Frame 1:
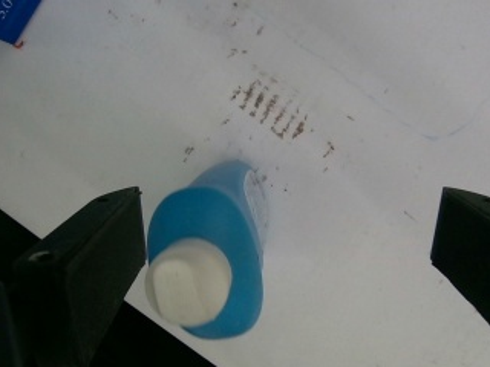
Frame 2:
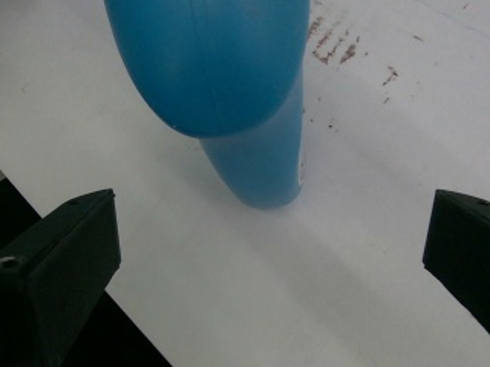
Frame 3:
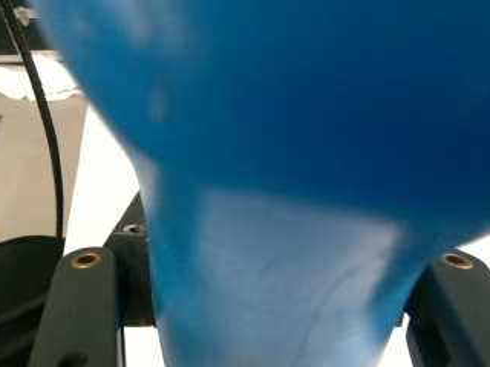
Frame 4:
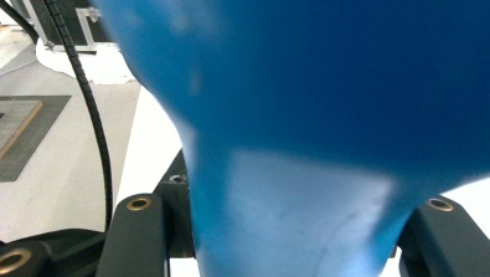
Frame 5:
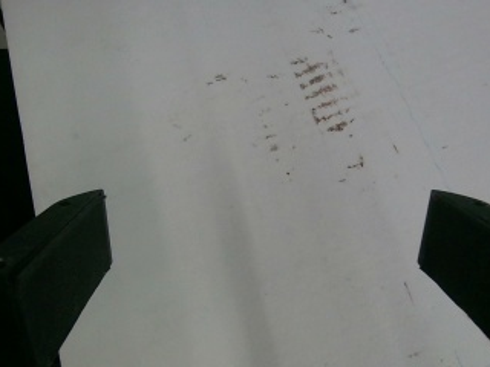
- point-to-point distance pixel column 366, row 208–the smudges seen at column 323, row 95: 10 cm.
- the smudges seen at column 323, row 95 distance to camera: 27 cm.
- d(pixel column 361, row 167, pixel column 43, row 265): 24 cm.
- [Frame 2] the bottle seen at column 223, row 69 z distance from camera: 7 cm.
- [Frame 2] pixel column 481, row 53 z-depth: 22 cm.
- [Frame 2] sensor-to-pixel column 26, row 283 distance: 6 cm.
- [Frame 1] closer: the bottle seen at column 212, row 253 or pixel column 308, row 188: The bottle seen at column 212, row 253.
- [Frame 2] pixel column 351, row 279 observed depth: 21 cm.
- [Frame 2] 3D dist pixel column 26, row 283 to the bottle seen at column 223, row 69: 6 cm.
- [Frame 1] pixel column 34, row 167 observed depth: 33 cm.
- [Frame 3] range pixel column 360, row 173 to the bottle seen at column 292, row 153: 1 cm.
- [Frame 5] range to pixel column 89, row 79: 27 cm.
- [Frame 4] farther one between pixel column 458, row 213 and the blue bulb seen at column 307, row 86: Pixel column 458, row 213.
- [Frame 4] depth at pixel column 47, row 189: 107 cm.
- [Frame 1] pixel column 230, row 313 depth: 16 cm.
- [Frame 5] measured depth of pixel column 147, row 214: 24 cm.
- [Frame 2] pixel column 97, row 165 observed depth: 25 cm.
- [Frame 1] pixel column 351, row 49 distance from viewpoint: 29 cm.
